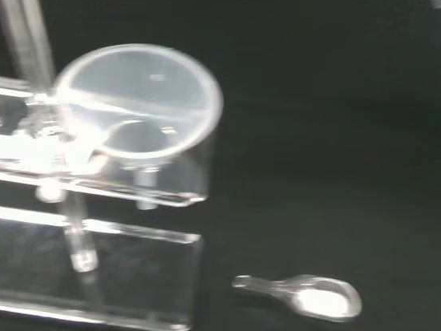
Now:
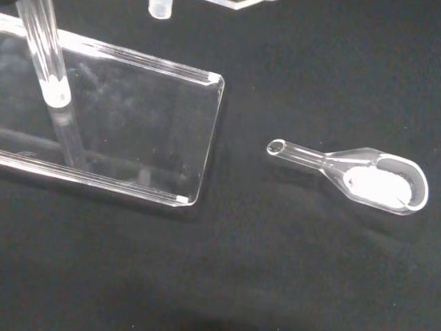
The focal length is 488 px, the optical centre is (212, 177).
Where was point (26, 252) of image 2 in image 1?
out of view
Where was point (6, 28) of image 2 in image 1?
[48, 222]
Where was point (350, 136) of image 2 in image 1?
[297, 267]
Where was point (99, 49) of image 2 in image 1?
[113, 228]
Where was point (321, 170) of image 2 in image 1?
[275, 294]
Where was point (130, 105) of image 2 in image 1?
[136, 264]
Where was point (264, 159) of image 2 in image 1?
[234, 291]
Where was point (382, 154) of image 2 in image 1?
[318, 278]
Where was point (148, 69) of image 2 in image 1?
[147, 237]
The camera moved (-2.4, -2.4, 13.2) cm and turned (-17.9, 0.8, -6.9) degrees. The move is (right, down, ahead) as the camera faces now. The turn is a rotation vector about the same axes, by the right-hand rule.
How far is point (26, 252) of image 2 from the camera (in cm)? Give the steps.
Same point in image 1: out of view, so can't triangulate
Estimated depth ≈ 27.5 cm
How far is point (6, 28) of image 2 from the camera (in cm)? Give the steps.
Same point in image 1: (48, 222)
Lens distortion: small
Without the rotation = (48, 222) rotated by (17.9, -0.8, 6.9) degrees = (41, 46)
Disparity in x = 41 − 6 = 35 px
Pixels from centre = 41 − 212 = -171 px
Depth = (focal length × move right − pixels from centre × move ahead) ÷ disparity = (488 × (-2.4) − (-171) × 13.2) ÷ 35 = (-1171.2 − (-2257.2)) ÷ 35 = 1086 ÷ 35 = 31.0 cm
